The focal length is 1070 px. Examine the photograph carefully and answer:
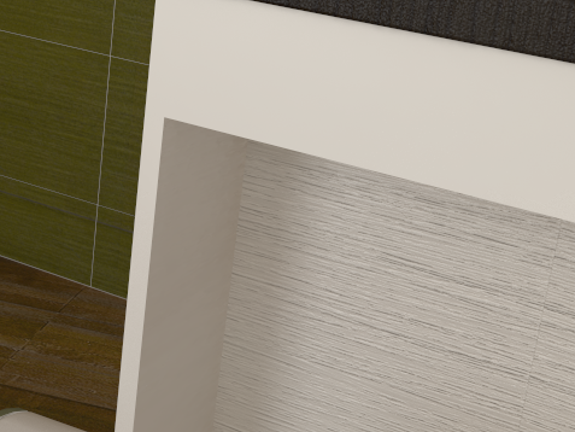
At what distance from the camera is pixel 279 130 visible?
1083mm

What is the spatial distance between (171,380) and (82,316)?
155 centimetres

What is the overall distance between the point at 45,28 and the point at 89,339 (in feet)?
2.77

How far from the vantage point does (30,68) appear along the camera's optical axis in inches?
114

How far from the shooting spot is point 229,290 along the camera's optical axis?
55.3 inches

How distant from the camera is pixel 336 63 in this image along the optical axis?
1.04 m

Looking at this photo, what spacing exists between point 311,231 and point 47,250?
1843mm

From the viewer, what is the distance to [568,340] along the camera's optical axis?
1.22 m

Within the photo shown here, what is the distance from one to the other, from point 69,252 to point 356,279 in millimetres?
1817

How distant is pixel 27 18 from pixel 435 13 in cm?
210

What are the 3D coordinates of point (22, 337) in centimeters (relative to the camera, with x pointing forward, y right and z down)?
(266, -66, 30)

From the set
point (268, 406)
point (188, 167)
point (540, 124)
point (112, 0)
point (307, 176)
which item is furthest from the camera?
point (112, 0)

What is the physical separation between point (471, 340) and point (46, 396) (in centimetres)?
139

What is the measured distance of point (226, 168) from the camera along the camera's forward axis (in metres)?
1.30

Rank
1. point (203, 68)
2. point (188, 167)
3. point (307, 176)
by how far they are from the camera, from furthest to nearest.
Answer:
point (307, 176)
point (188, 167)
point (203, 68)

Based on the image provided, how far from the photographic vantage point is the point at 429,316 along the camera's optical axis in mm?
1286

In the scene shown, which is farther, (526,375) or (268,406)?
(268,406)

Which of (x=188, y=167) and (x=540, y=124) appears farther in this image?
(x=188, y=167)

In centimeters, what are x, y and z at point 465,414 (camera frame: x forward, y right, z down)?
(129, 21, 23)

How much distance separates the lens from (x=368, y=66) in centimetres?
102

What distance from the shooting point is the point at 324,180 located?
4.28 ft

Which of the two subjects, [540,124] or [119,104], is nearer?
[540,124]

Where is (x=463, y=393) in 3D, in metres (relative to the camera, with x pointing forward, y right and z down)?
(1.29, 0.21, 0.21)
